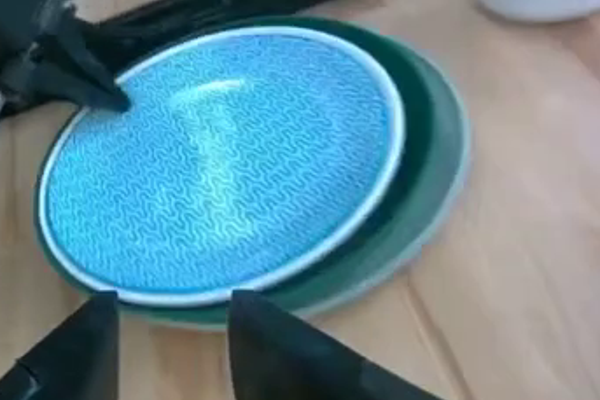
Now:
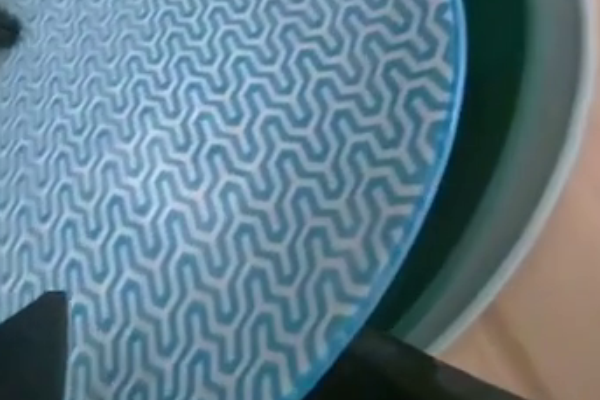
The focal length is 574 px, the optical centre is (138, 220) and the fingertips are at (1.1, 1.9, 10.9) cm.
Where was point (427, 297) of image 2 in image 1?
[360, 256]
